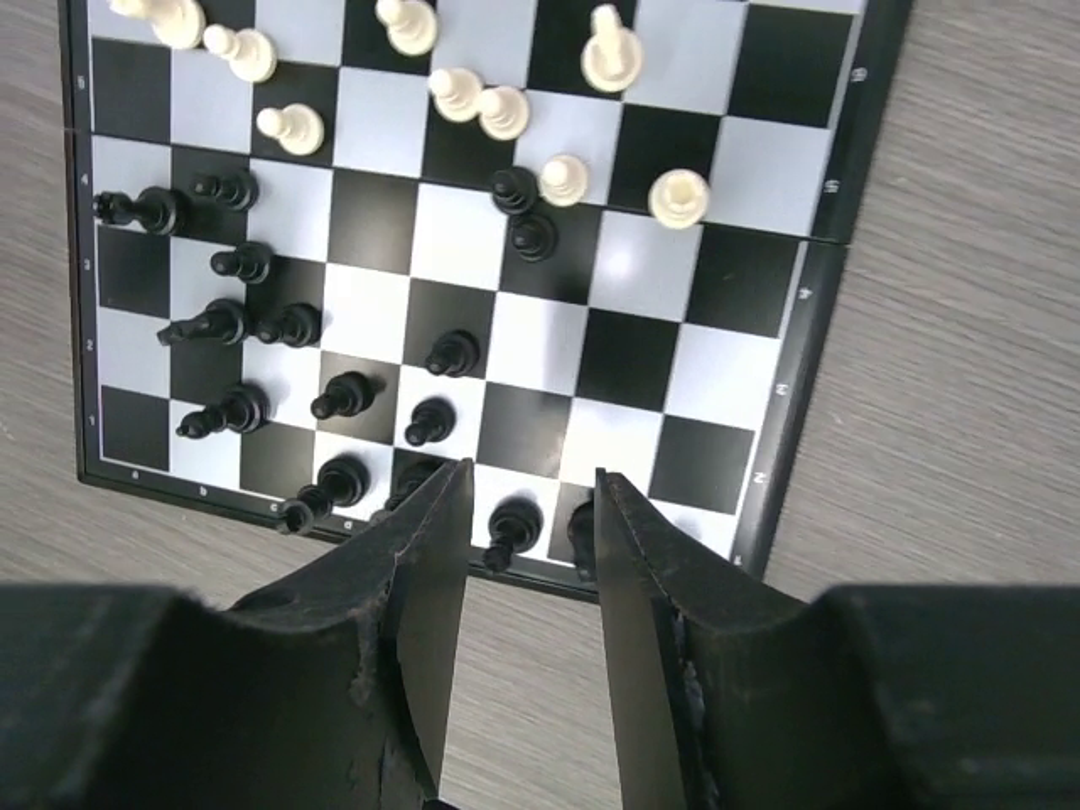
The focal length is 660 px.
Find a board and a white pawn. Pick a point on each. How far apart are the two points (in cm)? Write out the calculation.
Board: at (650, 355), depth ~ 22.2 cm
White pawn: at (294, 125), depth ~ 21.5 cm
Gap in the image plane ~ 13.9 cm
Depth gap = 22.2 - 21.5 = 0.7 cm
Straight-line distance = sqrt(gap in the image plane**2 + depth gap**2) = sqrt(13.9**2 + 0.7**2) = 13.9 cm
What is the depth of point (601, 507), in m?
0.124
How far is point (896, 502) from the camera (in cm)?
23.5
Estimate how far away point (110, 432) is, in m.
0.267
